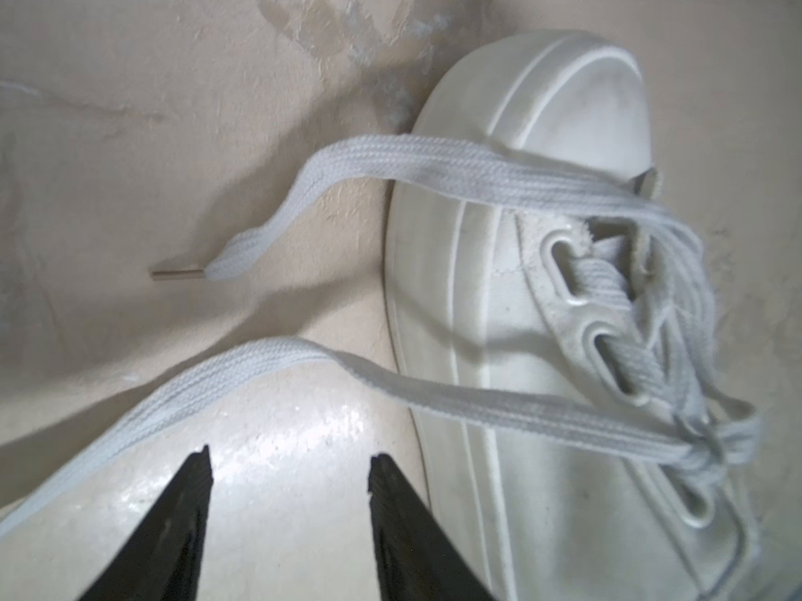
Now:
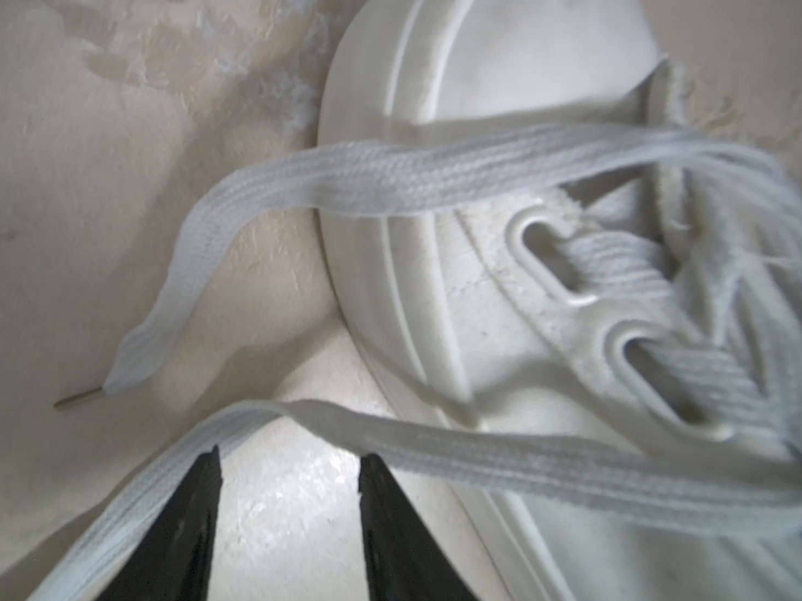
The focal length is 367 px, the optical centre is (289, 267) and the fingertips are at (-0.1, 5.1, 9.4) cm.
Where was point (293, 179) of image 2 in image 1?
[410, 155]
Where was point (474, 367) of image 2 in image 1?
[493, 330]
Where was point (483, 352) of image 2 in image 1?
[503, 321]
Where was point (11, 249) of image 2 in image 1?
[155, 129]
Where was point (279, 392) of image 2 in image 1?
[320, 323]
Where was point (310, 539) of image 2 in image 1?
[309, 455]
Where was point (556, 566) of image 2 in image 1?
[502, 492]
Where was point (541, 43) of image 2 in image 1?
[599, 124]
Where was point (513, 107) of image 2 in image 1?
[571, 159]
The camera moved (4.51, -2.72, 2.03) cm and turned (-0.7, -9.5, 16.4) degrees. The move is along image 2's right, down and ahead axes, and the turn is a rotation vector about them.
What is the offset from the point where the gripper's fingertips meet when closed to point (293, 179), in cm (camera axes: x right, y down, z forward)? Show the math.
Same point in image 1: (410, 155)
Lens distortion: small
With the camera's turn undone = (410, 155) rotated by (0.7, 9.5, -16.4) degrees = (441, 102)
Shift in x = 441 - 293 = 148 px
Pixels from centre = 441 - 289 = 152 px
Depth = (focal length * move right - pixels from centre * move ahead) / shift = (367 * 4.51 - 152 * 2.03) / 148 = (1655.17 - 308.56) / 148 = 1346.61 / 148 = 9.1 cm
Right of the camera = (x - centre x) * depth / focal length = (293 - 289) * 9.1 / 367 = 0.1 cm
Down from the camera = (y - centre y) * depth / focal length = (179 - 267) * 9.1 / 367 = -2.2 cm
From the fingertips = (right, down, depth) - fingertips = (0.1, -2.2, 9.1) - (-0.1, 5.1, 9.4) = (0.2, -7.3, -0.3) cm
Would the fingertips close on that exact spot? no
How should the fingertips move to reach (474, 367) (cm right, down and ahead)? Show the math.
Same point in image 1: (493, 330)
Lens distortion: small
With the camera's turn undone = (493, 330) rotated by (0.7, 9.5, -16.4) degrees = (591, 256)
Shift in x = 591 - 474 = 117 px
Pixels from centre = 591 - 289 = 302 px
Depth = (focal length * move right - pixels from centre * move ahead) / shift = (367 * 4.51 - 302 * 2.03) / 117 = (1655.17 - 613.06) / 117 = 1042.11 / 117 = 8.9 cm
Right of the camera ~ 4.6 cm
Down from the camera ~ 2.3 cm
From the fingertips = (right, down, depth) - fingertips = (4.6, 2.3, 8.9) - (-0.1, 5.1, 9.4) = (4.7, -2.8, -0.5) cm
Would the fingertips close on that exact spot? no
